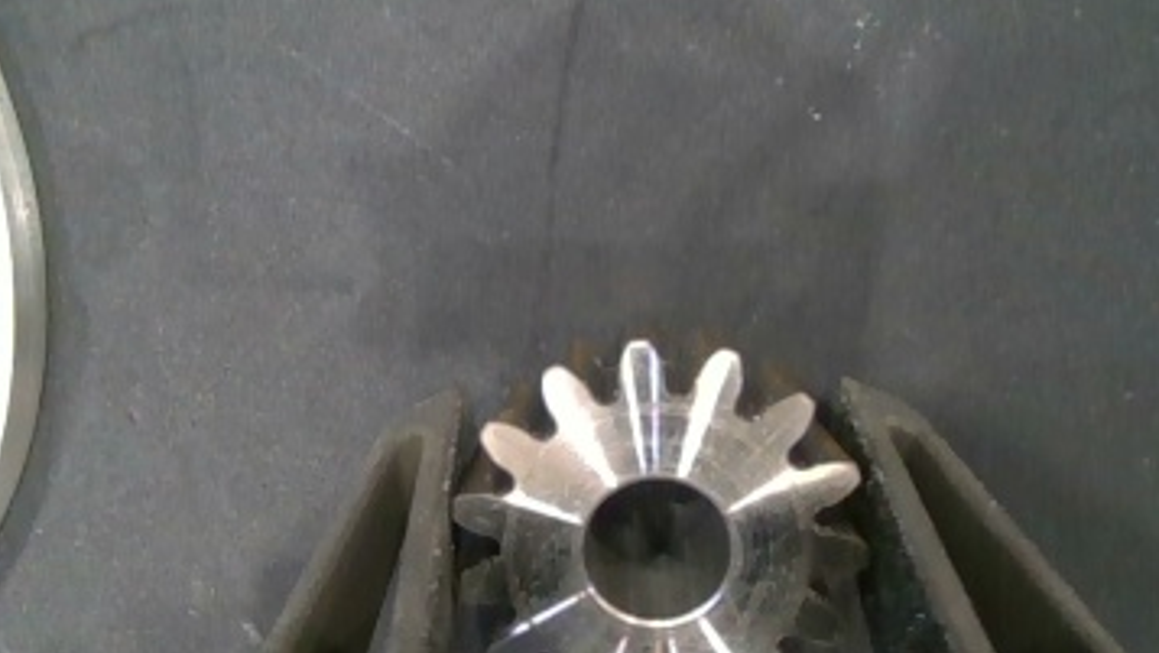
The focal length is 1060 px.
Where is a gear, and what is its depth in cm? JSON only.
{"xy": [667, 553], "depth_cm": 11.1}
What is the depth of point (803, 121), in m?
0.12
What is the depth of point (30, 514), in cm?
13.6
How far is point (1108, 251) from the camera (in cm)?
11.7
